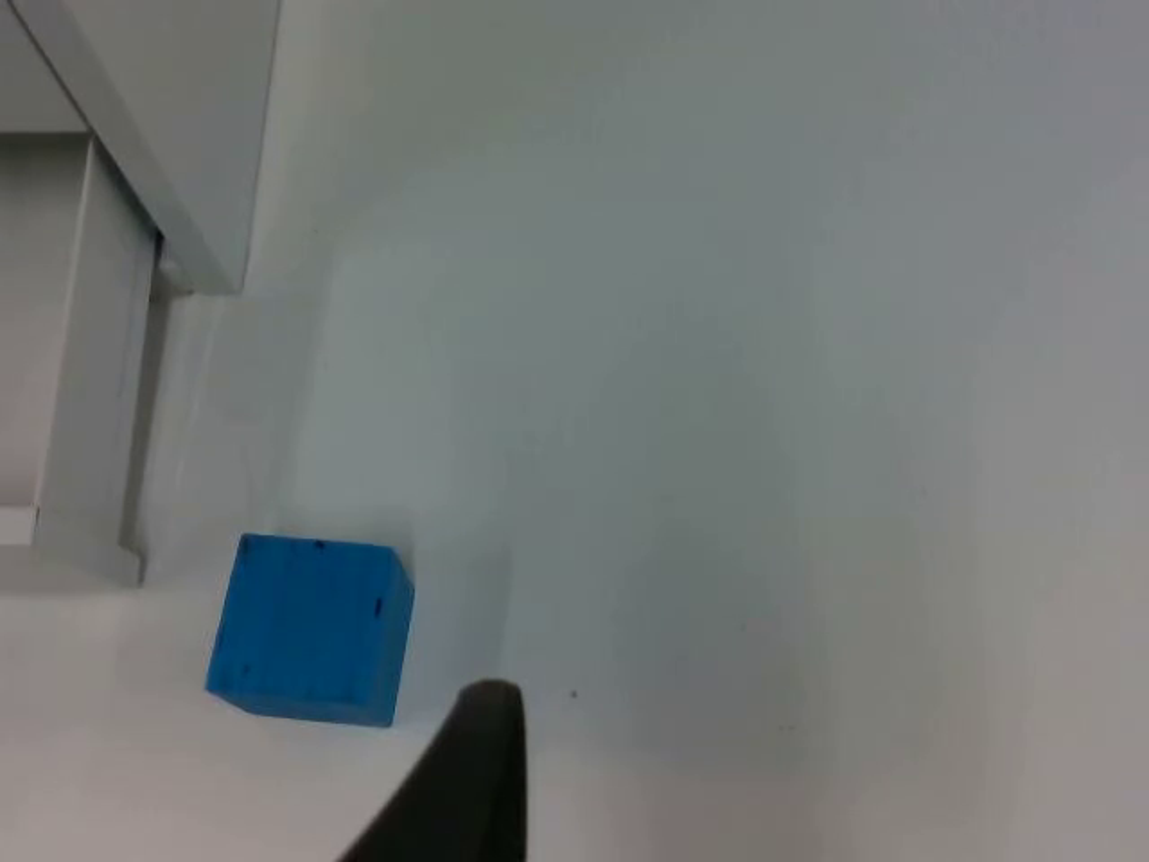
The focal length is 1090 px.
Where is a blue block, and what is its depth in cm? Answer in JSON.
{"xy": [316, 611], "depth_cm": 34.1}
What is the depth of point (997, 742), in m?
0.37
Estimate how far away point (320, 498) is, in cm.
41.2
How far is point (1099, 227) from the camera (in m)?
0.45
